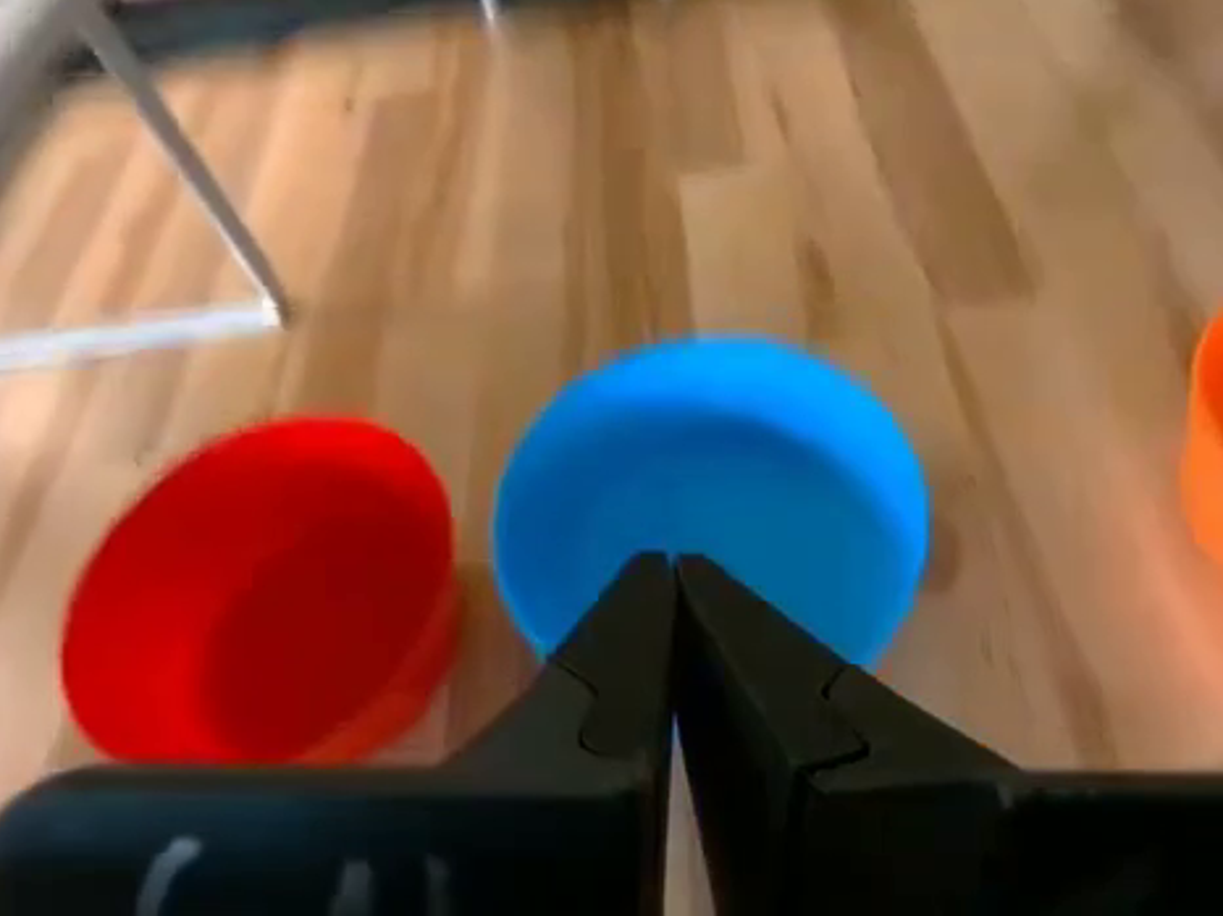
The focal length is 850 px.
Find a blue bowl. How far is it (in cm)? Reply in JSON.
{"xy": [717, 452], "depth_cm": 27.9}
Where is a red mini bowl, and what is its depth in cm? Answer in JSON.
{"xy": [263, 615], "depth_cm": 29.2}
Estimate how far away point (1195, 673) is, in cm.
23.3
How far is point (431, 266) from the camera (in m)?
0.39
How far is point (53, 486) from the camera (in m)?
0.35
